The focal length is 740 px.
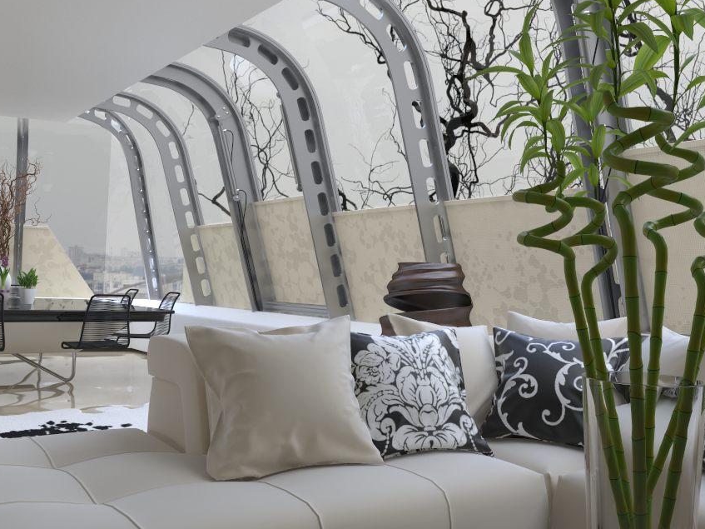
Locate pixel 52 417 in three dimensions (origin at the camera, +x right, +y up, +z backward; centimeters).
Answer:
(-222, -113, -557)

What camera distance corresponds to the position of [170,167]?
9258mm

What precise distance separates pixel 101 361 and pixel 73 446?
708 cm

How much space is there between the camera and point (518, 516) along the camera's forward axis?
2411 millimetres

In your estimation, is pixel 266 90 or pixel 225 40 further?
pixel 266 90

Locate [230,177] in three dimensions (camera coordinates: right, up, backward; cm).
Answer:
(-130, 93, -791)

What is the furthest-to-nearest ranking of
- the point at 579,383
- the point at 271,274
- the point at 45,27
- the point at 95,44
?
the point at 271,274 → the point at 95,44 → the point at 45,27 → the point at 579,383

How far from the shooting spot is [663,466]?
3.78 ft

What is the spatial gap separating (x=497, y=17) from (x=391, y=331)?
86.1 inches

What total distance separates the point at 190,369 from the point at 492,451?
1.14 m

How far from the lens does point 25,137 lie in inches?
393

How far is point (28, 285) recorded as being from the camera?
7544 millimetres

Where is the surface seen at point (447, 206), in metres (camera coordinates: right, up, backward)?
(0.73, 0.45, -5.64)

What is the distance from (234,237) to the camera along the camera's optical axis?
867 centimetres

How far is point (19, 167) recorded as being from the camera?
1009 cm

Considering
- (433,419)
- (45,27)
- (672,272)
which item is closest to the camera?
(433,419)

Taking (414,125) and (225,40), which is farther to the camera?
(225,40)

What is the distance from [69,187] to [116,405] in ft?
16.8

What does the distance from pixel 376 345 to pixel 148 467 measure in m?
0.90

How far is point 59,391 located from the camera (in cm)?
689

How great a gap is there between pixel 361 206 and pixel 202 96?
7.72 feet

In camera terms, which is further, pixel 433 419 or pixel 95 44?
pixel 95 44

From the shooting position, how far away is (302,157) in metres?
6.77
